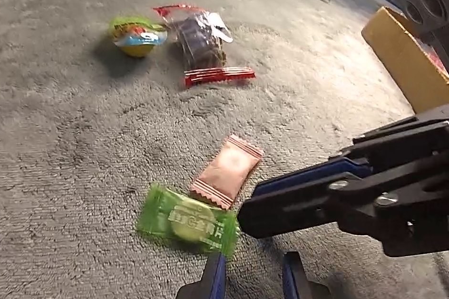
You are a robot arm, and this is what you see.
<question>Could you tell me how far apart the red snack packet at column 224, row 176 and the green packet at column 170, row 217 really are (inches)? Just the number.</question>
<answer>1.5</answer>
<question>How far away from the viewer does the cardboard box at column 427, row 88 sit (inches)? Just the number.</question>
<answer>11.8</answer>
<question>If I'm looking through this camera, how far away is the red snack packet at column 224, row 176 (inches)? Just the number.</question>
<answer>6.1</answer>
